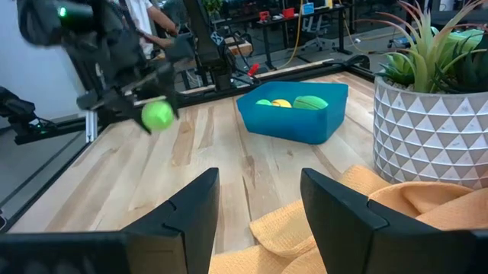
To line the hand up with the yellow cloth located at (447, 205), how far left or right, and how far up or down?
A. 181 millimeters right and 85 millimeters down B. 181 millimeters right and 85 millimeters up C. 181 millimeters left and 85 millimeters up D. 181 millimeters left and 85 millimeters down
A.

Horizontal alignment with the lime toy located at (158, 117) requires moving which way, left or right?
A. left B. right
A.

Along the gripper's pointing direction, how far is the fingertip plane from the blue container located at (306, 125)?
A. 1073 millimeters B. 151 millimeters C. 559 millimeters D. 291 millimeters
D.

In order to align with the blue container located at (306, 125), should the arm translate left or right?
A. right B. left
A.

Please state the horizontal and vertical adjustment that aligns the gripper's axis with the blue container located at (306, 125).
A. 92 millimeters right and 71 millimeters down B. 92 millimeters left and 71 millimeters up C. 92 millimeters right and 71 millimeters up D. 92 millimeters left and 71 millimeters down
A.

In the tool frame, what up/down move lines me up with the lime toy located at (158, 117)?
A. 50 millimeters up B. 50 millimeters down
B.

